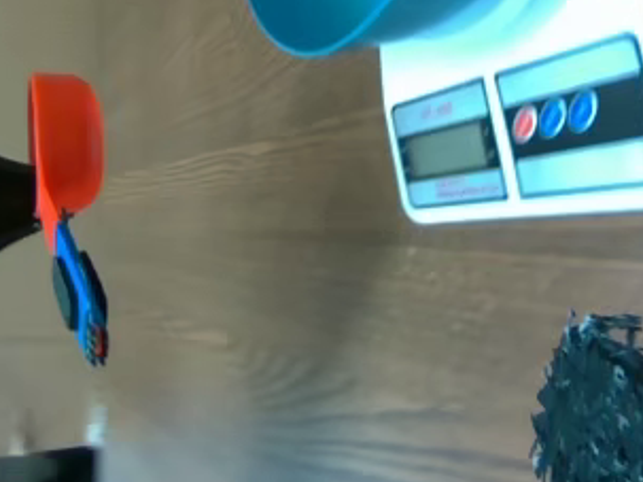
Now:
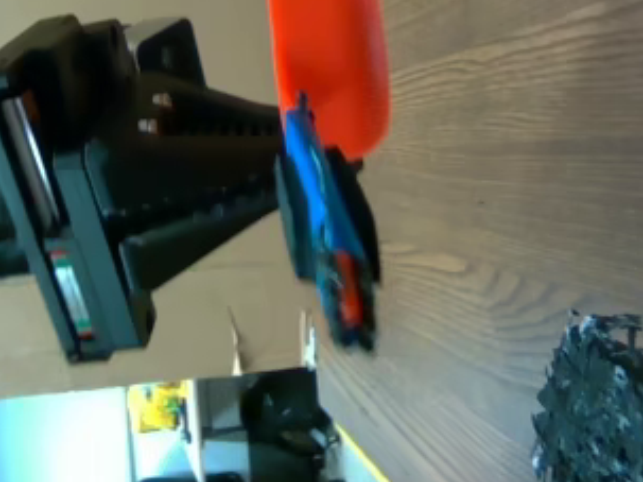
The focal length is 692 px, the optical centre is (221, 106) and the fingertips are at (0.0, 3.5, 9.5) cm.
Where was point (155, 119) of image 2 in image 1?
out of view
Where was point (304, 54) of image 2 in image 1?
[54, 156]
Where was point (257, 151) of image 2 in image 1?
[9, 207]
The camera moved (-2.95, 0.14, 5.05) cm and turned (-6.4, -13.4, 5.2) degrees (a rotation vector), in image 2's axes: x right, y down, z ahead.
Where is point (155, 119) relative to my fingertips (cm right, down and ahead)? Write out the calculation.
Match in image 1: out of view, so can't triangulate
Depth ≈ 21.1 cm
Right of the camera = (x − centre x) × depth / focal length = (155 − 221) × 21.1 / 692 = -2.0 cm
Down from the camera = (y − centre y) × depth / focal length = (119 − 106) × 21.1 / 692 = 0.4 cm
Offset = (right, down, depth) − fingertips = (-2.0, 0.4, 21.1) − (0.0, 3.5, 9.5) = (-2.0, -3.1, 11.6) cm
If I closed now, would that point be between the fingertips? no
